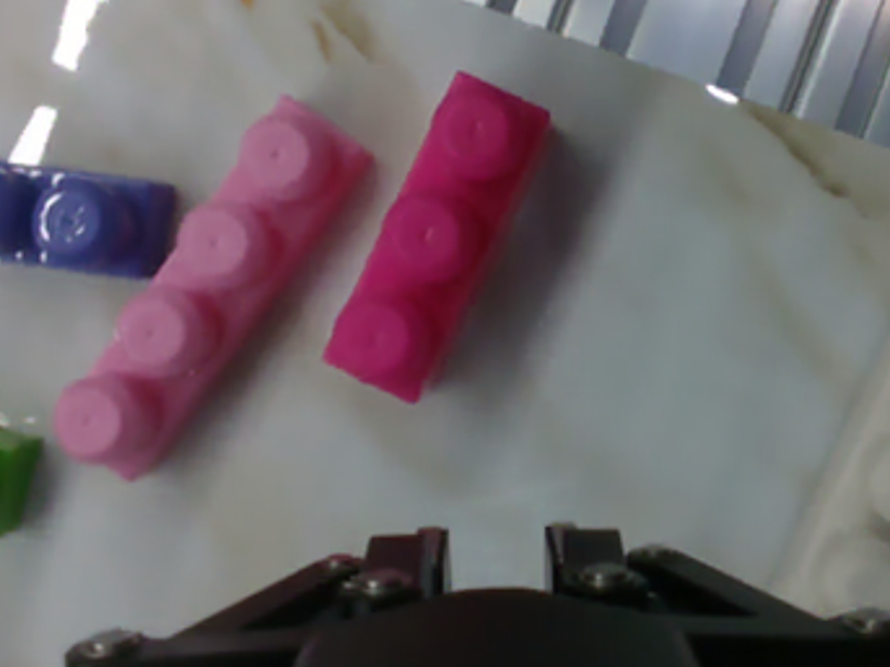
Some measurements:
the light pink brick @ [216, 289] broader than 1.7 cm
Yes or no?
yes

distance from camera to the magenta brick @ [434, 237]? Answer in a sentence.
From the lens, the magenta brick @ [434, 237] is about 32.2 cm away.

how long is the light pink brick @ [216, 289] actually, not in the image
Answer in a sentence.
The actual length of the light pink brick @ [216, 289] is close to 12.1 cm.

